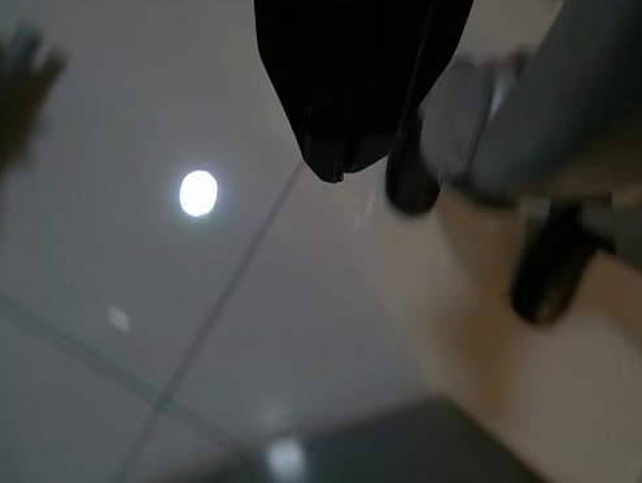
Distance of the spot at pixel (261,253) from the lens?
A) 32.8 cm
B) 67.4 cm
C) 16.0 cm
B

Give the depth of the spot at pixel (69,326) relative to the camera.
A) 277.1 cm
B) 565.1 cm
C) 135.9 cm
D) 66.7 cm
D

Straight-line distance, the spot at pixel (261,253) to the spot at pixel (573,317)?
A) 41.9 cm
B) 20.9 cm
A

What distance separates the spot at pixel (105,374) from the camera?
A) 66.9 cm
B) 113.7 cm
A

